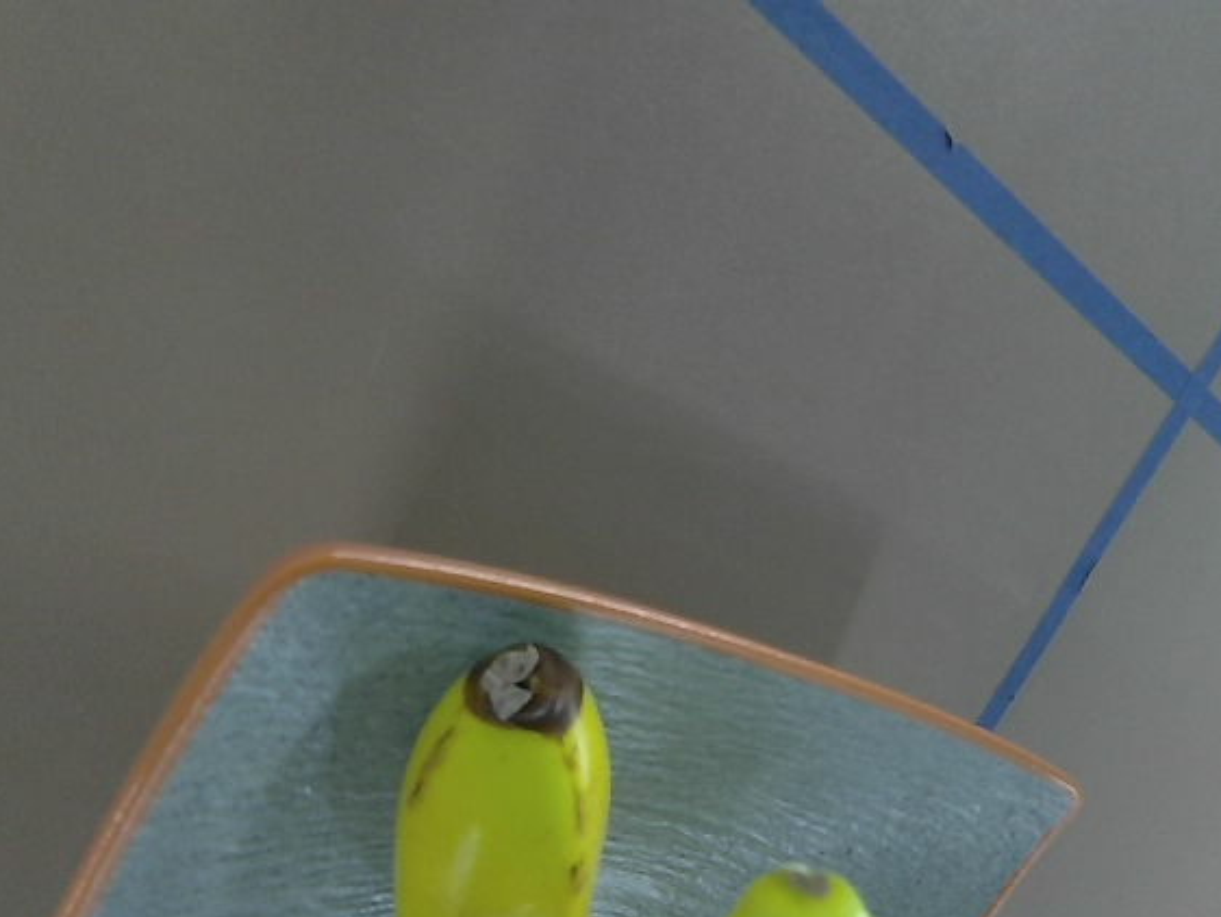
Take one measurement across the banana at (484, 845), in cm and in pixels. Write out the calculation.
Real size ≈ 3.3 cm
Endpoints: (397, 848), (603, 841)
Size in the image = √((603 − 397)² + (848 − 841)²) = 206 px
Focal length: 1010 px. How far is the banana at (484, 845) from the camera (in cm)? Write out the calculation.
Depth = focal length × real size ÷ size in the image = 1010 × 3.3 ÷ 206 = 16.2 cm
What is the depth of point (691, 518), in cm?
24.9
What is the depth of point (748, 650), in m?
0.193
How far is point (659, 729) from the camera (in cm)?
20.7
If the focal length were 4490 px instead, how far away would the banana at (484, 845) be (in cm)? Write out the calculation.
Depth = focal length × real size ÷ size in the image = 4490 × 3.3 ÷ 206 = 71.9 cm
